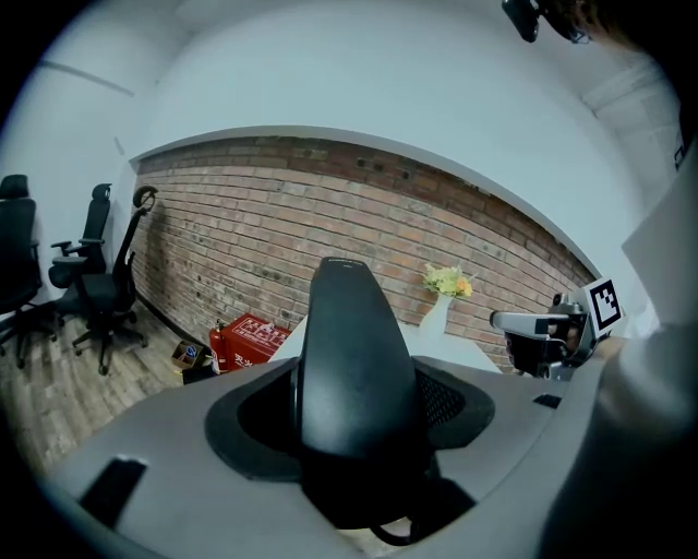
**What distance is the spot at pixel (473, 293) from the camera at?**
About 66.3 centimetres

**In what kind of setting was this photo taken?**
An indoor room resembling an office

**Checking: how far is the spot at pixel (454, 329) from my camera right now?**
About 70.5 centimetres

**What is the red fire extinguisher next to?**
The red fire extinguisher is next to a red box on the floor.

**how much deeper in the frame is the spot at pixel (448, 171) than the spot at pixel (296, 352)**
About 14.9 centimetres

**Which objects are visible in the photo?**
The photo shows black office chairs, a red box, a red fire extinguisher, a white vase of flowers, and a gripper bearing a black-and-white marker.

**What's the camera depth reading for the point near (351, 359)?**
About 7.4 centimetres

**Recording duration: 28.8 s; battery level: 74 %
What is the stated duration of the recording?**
The stated duration of the recording is 28.8 s.

